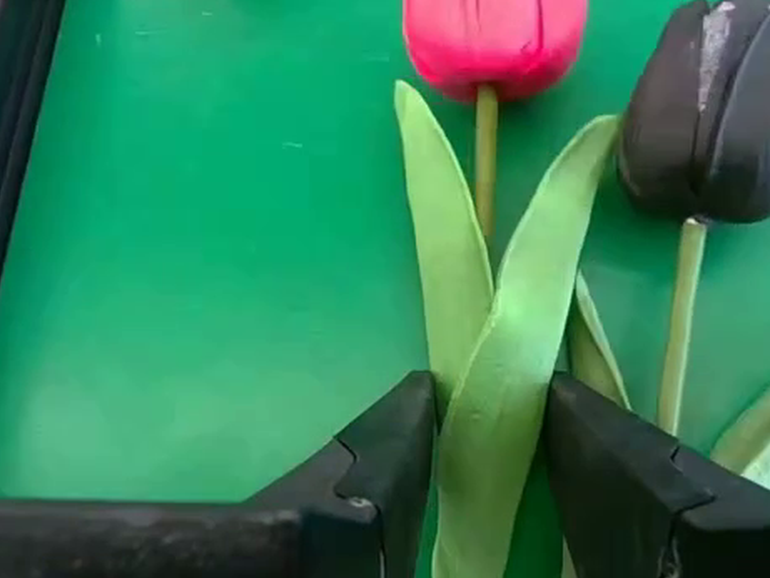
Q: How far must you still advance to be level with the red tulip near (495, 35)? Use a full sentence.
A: The approach-axis offset between the TCP and the red tulip near (495, 35) is 0.021 metres.
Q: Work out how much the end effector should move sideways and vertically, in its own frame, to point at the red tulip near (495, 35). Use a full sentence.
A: To line the gripper up with the red tulip near (495, 35) in its own frame, it should move 0.005 metres to the right and 0.068 metres up.
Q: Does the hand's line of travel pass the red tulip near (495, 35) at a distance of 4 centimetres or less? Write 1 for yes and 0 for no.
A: 0
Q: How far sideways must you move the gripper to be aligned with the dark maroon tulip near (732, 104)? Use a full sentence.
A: Seen from the wrist camera, the dark maroon tulip near (732, 104) is offset from the fingertips by 0.043 metres to the right.
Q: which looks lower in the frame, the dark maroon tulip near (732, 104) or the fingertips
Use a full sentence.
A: In the frame, the fingertips appear lower than the dark maroon tulip near (732, 104).
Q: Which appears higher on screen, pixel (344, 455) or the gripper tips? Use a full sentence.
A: The gripper tips are higher in the picture.
